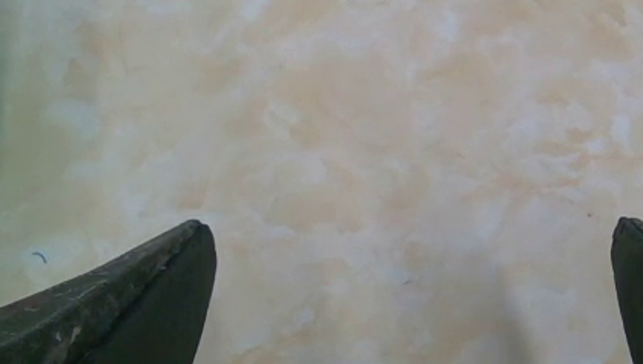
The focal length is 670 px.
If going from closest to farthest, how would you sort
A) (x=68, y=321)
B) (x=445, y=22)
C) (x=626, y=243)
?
1. (x=68, y=321)
2. (x=626, y=243)
3. (x=445, y=22)

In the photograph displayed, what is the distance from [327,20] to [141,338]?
7.49 inches

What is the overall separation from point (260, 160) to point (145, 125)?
0.159 feet

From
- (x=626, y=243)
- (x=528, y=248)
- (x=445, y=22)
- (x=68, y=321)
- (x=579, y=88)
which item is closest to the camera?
(x=68, y=321)

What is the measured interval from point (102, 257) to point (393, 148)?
0.348ft

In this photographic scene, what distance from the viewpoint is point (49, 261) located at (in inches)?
9.48

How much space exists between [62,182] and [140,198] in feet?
0.101

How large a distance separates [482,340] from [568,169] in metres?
0.071

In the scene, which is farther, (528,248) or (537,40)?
(537,40)

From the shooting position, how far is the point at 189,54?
28.0cm

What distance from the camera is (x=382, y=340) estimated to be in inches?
8.27

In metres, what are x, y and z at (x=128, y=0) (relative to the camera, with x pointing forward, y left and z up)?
(0.301, 0.082, 0.079)

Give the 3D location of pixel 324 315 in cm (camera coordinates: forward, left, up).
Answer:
(21.7, -0.2, -4.2)

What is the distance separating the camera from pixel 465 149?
0.789ft

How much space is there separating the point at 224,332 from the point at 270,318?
15 millimetres

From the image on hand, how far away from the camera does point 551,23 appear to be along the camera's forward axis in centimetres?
26.5

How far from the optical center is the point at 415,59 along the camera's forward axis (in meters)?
0.265

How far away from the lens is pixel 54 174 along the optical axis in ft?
0.849

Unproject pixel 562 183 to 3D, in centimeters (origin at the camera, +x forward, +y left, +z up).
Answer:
(22.8, -8.6, -0.1)

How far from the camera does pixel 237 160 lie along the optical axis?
251 millimetres

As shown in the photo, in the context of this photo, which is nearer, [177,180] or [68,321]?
[68,321]

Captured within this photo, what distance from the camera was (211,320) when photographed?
0.222m
